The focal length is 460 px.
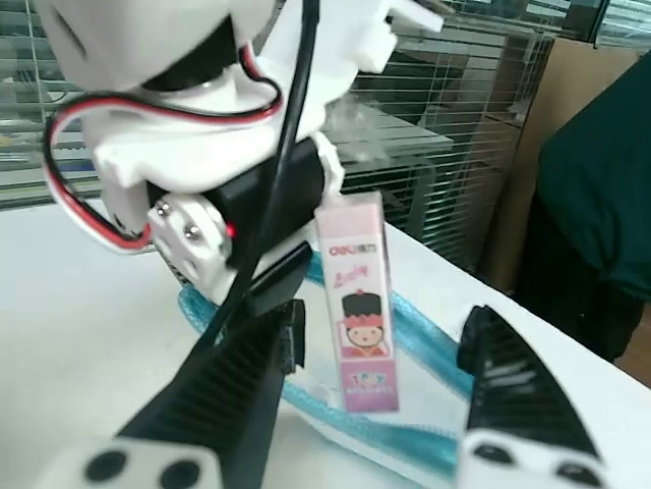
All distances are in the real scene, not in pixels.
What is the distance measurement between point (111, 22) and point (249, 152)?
0.036m

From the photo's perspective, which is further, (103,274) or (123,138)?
(103,274)

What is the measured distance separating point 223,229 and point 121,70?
0.129ft

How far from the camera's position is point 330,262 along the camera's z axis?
0.403ft

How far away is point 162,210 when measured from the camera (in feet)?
0.355

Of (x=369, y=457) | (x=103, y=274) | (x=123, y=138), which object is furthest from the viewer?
(x=103, y=274)

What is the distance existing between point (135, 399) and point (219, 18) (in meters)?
0.298

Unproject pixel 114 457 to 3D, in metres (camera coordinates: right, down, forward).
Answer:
(-0.035, 0.034, 0.072)

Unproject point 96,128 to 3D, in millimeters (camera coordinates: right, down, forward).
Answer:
(-58, -28, 112)

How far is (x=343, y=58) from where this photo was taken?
131 mm

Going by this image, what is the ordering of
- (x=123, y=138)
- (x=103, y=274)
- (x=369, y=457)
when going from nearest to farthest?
(x=123, y=138)
(x=369, y=457)
(x=103, y=274)

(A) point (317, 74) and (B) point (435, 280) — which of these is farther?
(B) point (435, 280)

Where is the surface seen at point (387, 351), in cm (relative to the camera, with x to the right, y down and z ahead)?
(1.4, 3.1, 13.1)

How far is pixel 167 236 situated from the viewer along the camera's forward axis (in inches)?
4.32

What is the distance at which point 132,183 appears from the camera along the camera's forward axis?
10.8 cm

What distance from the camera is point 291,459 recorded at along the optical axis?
0.302 m

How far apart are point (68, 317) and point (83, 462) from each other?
14.04 inches

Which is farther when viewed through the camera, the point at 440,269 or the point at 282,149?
the point at 440,269

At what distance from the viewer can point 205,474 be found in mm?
72

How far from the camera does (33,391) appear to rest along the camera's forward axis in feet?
1.026

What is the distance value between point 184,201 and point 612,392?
0.433m

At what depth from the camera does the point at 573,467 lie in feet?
0.241

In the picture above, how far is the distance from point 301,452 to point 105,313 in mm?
207
